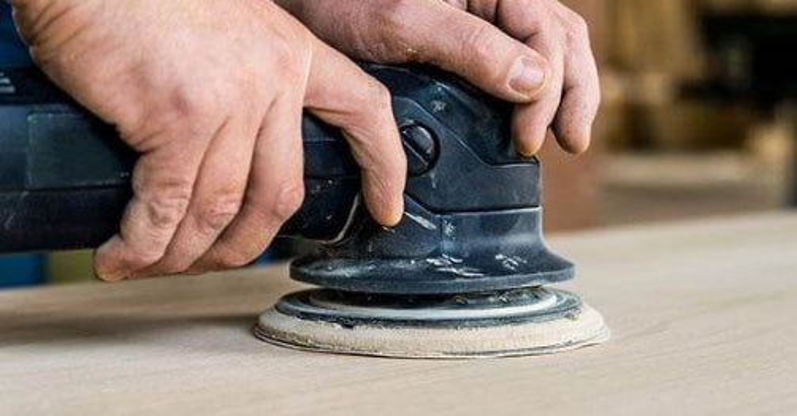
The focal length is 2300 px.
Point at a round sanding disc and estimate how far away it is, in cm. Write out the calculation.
Pixel: (433, 323)
Edges: (255, 326), (604, 323)
Size in pixels = √((604 - 255)² + (326 - 323)²) = 349 px
Real size ≈ 14.9 cm
Depth = focal length · real size / size in pixels = 2300 · 14.9 / 349 = 98.2 cm
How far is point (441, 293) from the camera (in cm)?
98.2
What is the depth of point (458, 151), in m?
0.984
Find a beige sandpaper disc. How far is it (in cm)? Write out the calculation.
Pixel: (434, 339)
Edges: (257, 336), (609, 332)
Size in pixels = √((609 - 257)² + (336 - 332)²) = 352 px
Real size ≈ 14.9 cm
Depth = focal length · real size / size in pixels = 2300 · 14.9 / 352 = 97.4 cm
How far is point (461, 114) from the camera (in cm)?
98.3
